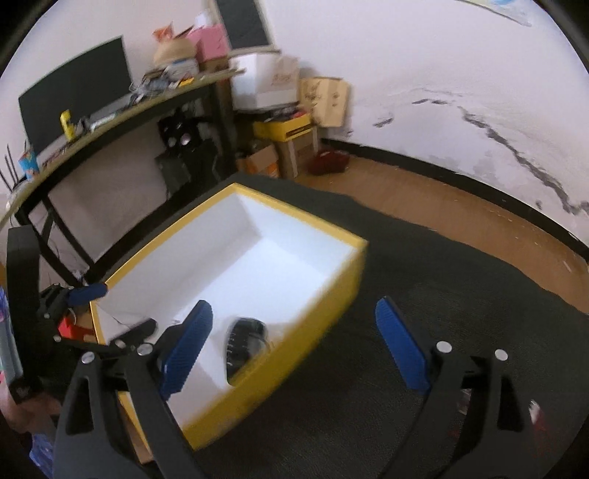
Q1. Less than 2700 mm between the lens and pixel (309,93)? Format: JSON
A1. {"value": true}

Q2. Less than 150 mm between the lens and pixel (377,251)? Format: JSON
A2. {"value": false}

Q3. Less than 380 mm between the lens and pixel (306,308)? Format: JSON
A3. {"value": true}

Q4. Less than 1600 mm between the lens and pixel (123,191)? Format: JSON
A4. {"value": true}

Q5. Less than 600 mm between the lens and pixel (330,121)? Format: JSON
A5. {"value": false}

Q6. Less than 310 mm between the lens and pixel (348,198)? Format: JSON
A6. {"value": false}

